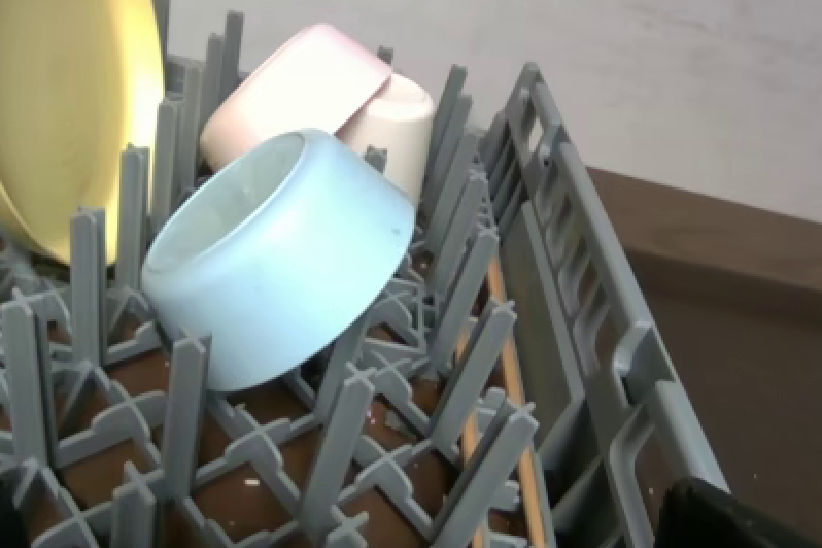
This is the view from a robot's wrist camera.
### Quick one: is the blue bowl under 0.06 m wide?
No

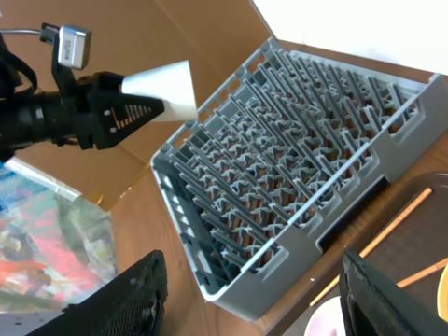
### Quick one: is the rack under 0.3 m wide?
No

